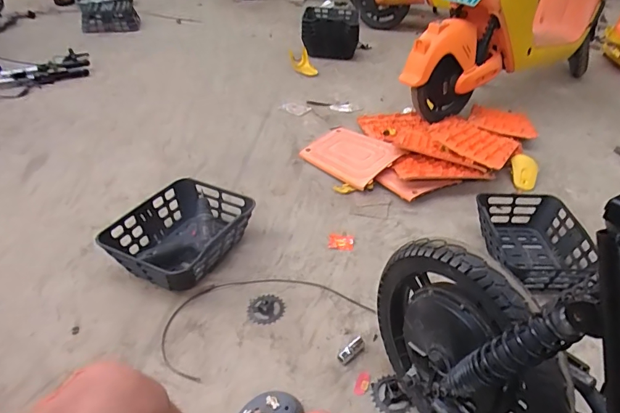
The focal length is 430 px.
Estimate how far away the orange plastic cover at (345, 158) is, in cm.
153.5
